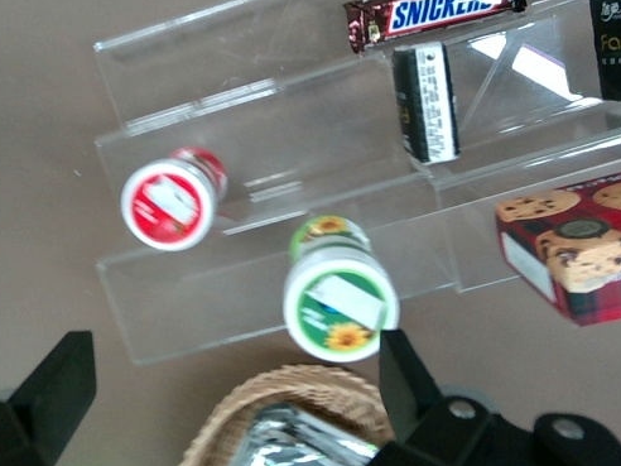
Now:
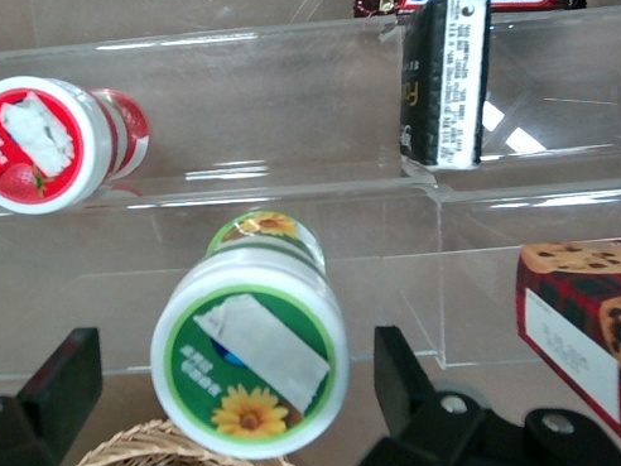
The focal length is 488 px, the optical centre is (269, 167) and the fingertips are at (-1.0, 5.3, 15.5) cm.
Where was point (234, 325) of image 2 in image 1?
[329, 292]
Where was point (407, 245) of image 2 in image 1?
[420, 214]
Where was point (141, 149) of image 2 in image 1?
[224, 185]
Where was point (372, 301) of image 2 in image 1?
[405, 259]
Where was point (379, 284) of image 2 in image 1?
[406, 247]
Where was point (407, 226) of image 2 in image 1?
[417, 206]
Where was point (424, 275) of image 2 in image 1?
[436, 235]
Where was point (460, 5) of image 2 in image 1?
[424, 54]
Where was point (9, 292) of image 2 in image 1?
[164, 300]
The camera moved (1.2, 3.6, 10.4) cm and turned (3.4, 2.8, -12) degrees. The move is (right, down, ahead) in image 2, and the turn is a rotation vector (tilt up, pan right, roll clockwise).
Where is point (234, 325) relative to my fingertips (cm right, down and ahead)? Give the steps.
Match in image 1: (329, 292)
Lens distortion: small
Corrected for the turn = (329, 292) rotated by (-3.4, -2.8, 12) degrees = (275, 330)
Shift in x = 275 - 234 = 41 px
Pixels from centre = 275 - 269 = 6 px
Depth = (focal length · move right - pixels from centre · move ahead) / shift = (488 · 1.2 - 6 · 10.4) / 41 = (585.6 - 62.4) / 41 = 523.2 / 41 = 12.8 cm
Right of the camera = (x - centre x) · depth / focal length = (234 - 269) · 12.8 / 488 = -0.9 cm
Down from the camera = (y - centre y) · depth / focal length = (325 - 167) · 12.8 / 488 = 4.1 cm
From the fingertips = (right, down, depth) - fingertips = (-0.9, 4.1, 12.8) - (-1.0, 5.3, 15.5) = (0.1, -1.2, -2.7) cm
Between the fingers? maybe
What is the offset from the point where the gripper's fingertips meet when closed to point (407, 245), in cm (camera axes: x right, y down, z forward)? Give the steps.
Match in image 1: (420, 214)
Lens distortion: small
Corrected for the turn = (420, 214) rotated by (-3.4, -2.8, 12) degrees = (380, 270)
Shift in x = 380 - 407 = -27 px
Pixels from centre = 380 - 269 = 111 px
Depth = (focal length · move right - pixels from centre · move ahead) / shift = (488 · 1.2 - 111 · 10.4) / (-27) = (585.6 - 1154.4) / (-27) = -568.8 / (-27) = 21.1 cm
Right of the camera = (x - centre x) · depth / focal length = (407 - 269) · 21.1 / 488 = 6.0 cm
Down from the camera = (y - centre y) · depth / focal length = (245 - 167) · 21.1 / 488 = 3.4 cm
From the fingertips = (right, down, depth) - fingertips = (6.0, 3.4, 21.1) - (-1.0, 5.3, 15.5) = (7.0, -1.9, 5.6) cm
Between the fingers? no
